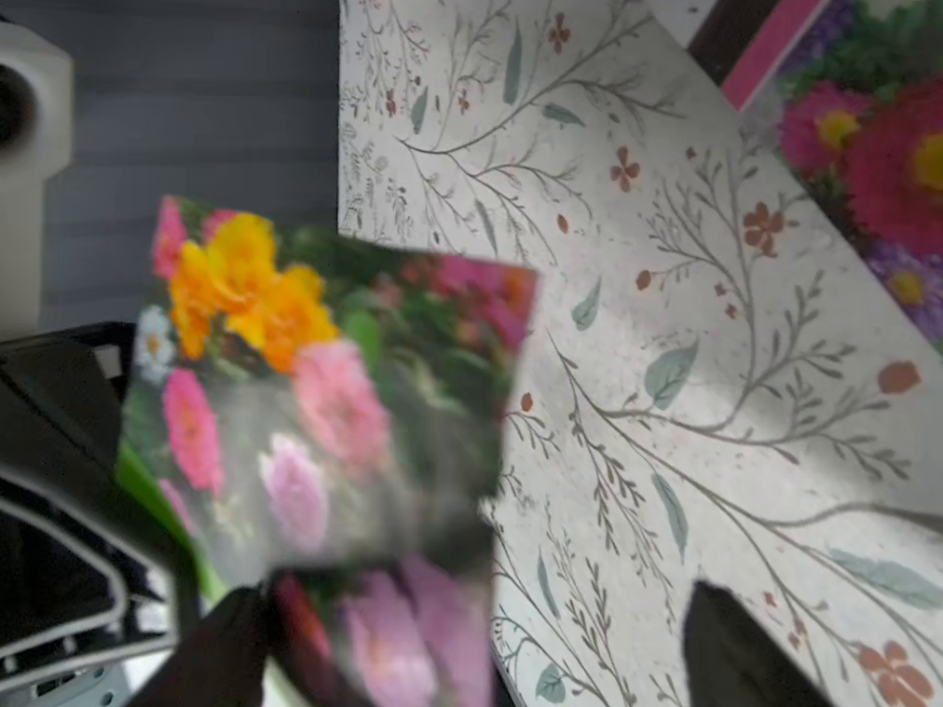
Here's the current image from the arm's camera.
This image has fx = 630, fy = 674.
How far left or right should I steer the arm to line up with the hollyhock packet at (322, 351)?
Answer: 2.0 centimeters to the left or so.
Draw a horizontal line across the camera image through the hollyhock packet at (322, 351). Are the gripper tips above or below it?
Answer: The gripper tips appear below the hollyhock packet at (322, 351) in the camera image.
